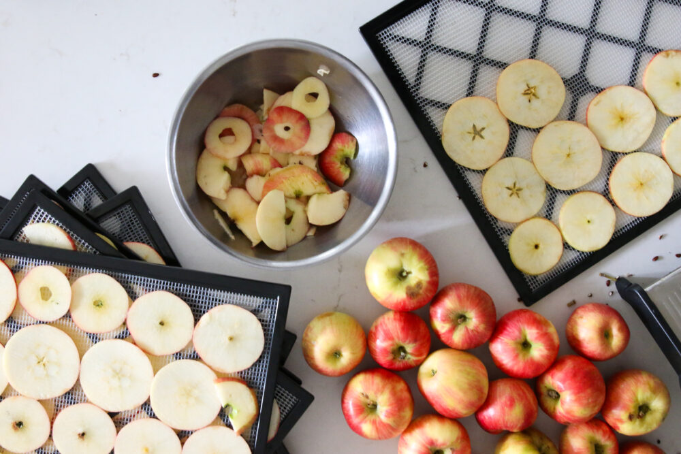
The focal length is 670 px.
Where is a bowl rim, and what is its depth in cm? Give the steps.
Pixel: (354, 73)
Edges: (172, 118), (393, 184)
Size in the image = √((393 − 172)² + (184 − 118)²) = 231 px
Actual size ≈ 23.6 cm
Distance from the camera = focal length × actual size / size in the image = 670 × 23.6 / 231 = 68.5 cm
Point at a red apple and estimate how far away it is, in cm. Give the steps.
Pixel: (402, 274)
Edges: (373, 250), (430, 298)
Size in the image = √((430 − 373)² + (298 − 250)²) = 75 px
Actual size ≈ 8.1 cm
Distance from the camera = focal length × actual size / size in the image = 670 × 8.1 / 75 = 72.4 cm
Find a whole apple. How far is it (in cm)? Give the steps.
Pixel: (453, 382)
Edges: (424, 361), (481, 404)
Size in the image = √((481 − 424)² + (404 − 361)²) = 71 px
Actual size ≈ 7.8 cm
Distance from the camera = focal length × actual size / size in the image = 670 × 7.8 / 71 = 73.6 cm
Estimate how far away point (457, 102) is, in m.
0.79
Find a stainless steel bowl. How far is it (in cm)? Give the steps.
Pixel: (282, 78)
Edges: (182, 96), (391, 186)
Size in the image = √((391 − 182)² + (186 − 96)²) = 228 px
Actual size ≈ 24.5 cm
Distance from the camera = focal length × actual size / size in the image = 670 × 24.5 / 228 = 72.0 cm
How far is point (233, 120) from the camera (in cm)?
74.8
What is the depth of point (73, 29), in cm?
78.3
